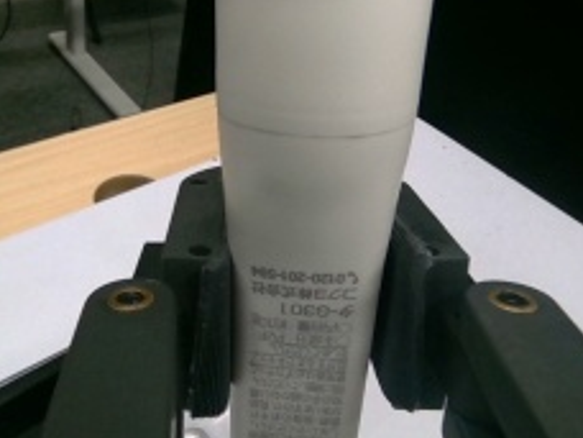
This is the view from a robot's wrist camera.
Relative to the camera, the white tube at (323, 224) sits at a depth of 7.9 centimeters.
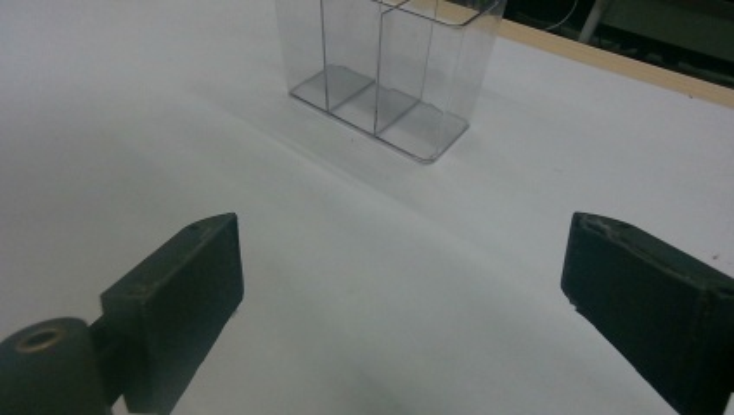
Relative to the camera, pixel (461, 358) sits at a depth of 15.5 centimeters.
